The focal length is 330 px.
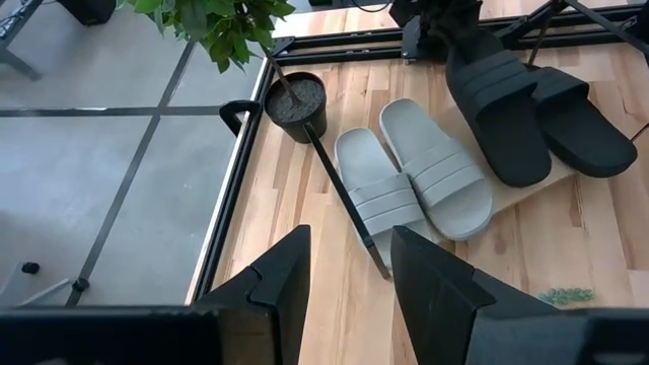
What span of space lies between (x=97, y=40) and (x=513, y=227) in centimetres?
358.3

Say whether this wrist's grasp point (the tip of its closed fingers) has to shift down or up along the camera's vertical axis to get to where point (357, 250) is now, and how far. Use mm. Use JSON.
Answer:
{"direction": "down", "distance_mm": 93}

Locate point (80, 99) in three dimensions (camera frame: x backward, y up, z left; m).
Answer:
(-2.528, 0.665, 1.915)

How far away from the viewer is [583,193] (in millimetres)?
509

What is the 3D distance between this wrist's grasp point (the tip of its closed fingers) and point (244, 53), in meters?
0.36

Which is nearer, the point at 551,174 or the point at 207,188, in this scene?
the point at 551,174

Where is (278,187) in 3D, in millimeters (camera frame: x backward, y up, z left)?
(-655, -4, 96)

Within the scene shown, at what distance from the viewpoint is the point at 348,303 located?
0.54 m

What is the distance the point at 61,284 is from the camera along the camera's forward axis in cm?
169.6

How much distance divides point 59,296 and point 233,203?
5.671 ft

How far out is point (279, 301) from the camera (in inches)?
2.36

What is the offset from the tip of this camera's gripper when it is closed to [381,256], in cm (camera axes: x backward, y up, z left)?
(-37.3, -8.5, -7.1)

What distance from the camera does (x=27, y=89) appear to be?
9.044 ft

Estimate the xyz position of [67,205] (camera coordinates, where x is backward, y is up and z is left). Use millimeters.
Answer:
(-2032, -126, 1622)

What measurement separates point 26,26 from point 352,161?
4.31 meters

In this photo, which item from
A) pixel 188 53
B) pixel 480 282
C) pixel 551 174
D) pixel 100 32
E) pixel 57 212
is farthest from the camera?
pixel 100 32

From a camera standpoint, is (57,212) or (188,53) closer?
(57,212)

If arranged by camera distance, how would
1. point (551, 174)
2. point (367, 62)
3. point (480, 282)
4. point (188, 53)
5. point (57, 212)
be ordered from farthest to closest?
point (188, 53) → point (57, 212) → point (367, 62) → point (551, 174) → point (480, 282)

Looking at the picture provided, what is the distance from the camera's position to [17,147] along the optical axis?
242.4 centimetres

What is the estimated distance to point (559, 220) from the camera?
1.640ft

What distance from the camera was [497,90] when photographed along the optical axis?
1.418 feet

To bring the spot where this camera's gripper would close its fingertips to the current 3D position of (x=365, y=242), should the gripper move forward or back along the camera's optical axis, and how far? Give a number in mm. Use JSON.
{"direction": "forward", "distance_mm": 339}

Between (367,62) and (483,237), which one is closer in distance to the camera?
(483,237)

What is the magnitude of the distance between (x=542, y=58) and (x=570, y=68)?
0.175 feet

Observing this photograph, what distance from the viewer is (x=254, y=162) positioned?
0.70 metres

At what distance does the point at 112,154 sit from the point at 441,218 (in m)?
2.33

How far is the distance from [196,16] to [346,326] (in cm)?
47.1
